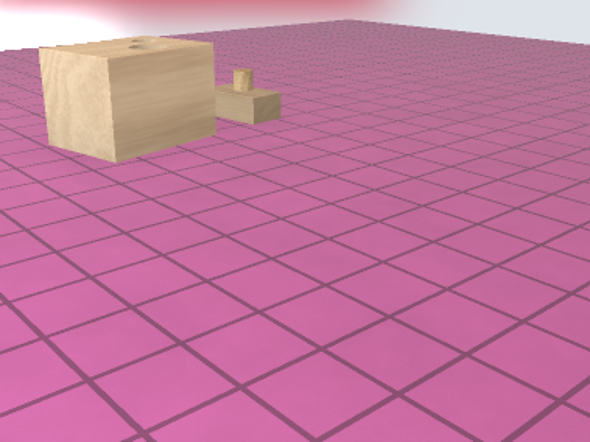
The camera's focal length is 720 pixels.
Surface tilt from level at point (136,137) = 90 degrees
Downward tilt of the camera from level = 21 degrees
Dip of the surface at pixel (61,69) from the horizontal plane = 90 degrees
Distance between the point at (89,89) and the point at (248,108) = 154 millimetres
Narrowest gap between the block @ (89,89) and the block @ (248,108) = 45 millimetres
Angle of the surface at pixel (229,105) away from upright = 0 degrees
